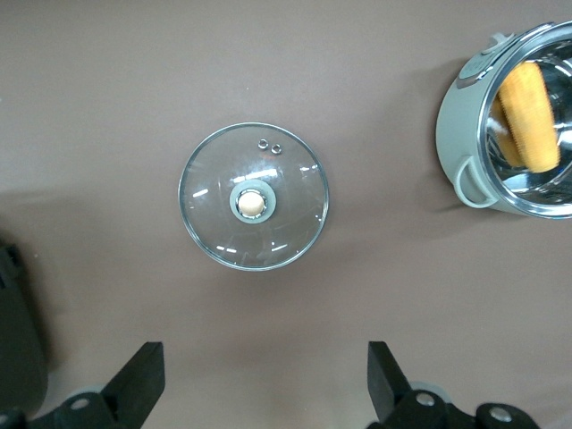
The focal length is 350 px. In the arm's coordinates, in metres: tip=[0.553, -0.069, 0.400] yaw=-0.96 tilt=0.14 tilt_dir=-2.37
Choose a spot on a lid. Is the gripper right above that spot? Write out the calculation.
Lid: at (255, 196)
Spot straight below the gripper: (276, 204)
Offset right in the picture ≈ -0.031 m
Offset up in the picture ≈ 0.017 m
Picture right, in the arm's axes = (cos(yaw), sin(yaw)) = (cos(-0.96), sin(-0.96)) = (0.574, -0.819)
Picture up, in the arm's axes = (-sin(yaw), cos(yaw)) = (0.819, 0.574)
Move = offset right · picture right + offset up · picture up = -0.031 · (0.574, -0.819) + 0.017 · (0.819, 0.574) = (-0.004, 0.035) m
Target = tip + move = (0.553, -0.069) + (-0.004, 0.035) = (0.549, -0.034) m
Length of the move = √((-0.004)² + 0.035²) = 0.035 m
Lined up (within 0.02 m)? 0.035 ≥ 0.02, so no
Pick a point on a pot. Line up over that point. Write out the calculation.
Pot: at (456, 134)
Spot straight below the gripper: (276, 204)
Offset right in the picture ≈ 0.245 m
Offset up in the picture ≈ 0.101 m
Picture right, in the arm's axes = (cos(yaw), sin(yaw)) = (cos(-0.96), sin(-0.96)) = (0.574, -0.819)
Picture up, in the arm's axes = (-sin(yaw), cos(yaw)) = (0.819, 0.574)
Move = offset right · picture right + offset up · picture up = 0.245 · (0.574, -0.819) + 0.101 · (0.819, 0.574) = (0.223, -0.143) m
Target = tip + move = (0.553, -0.069) + (0.223, -0.143) = (0.776, -0.212) m
Length of the move = √(0.223² + (-0.143)²) = 0.265 m
Already lined up (within 0.02 m)? 0.265 ≥ 0.02, so no
